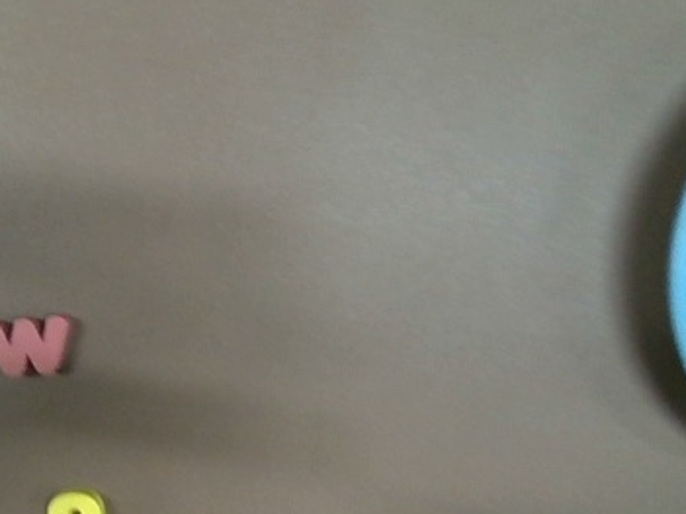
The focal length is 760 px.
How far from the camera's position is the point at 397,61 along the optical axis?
31.2 centimetres

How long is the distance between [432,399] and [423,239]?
68mm

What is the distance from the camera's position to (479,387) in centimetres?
32.5

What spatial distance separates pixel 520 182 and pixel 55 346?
0.656 ft

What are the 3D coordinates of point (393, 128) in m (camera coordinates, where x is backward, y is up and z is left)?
(-0.314, 0.050, -0.019)

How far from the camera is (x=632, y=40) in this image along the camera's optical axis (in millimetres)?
321

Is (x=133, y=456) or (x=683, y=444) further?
(x=683, y=444)

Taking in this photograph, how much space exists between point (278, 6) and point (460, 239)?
0.383ft

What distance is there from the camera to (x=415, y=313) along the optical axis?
320mm

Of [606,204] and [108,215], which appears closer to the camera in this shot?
[108,215]

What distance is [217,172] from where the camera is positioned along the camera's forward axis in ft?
1.009

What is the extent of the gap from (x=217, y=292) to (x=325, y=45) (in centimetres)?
10.6

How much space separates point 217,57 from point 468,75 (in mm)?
98

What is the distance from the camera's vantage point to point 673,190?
12.85 inches

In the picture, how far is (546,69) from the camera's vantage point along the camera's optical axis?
1.044ft

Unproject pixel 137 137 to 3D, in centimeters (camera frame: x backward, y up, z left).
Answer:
(-30.3, 4.8, 8.3)

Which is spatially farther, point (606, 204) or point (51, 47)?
point (606, 204)

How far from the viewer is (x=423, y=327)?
0.321 metres

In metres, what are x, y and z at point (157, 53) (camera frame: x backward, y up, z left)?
(-0.302, 0.080, 0.074)

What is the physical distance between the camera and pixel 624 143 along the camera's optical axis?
323 millimetres

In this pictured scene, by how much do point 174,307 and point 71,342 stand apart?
47 mm
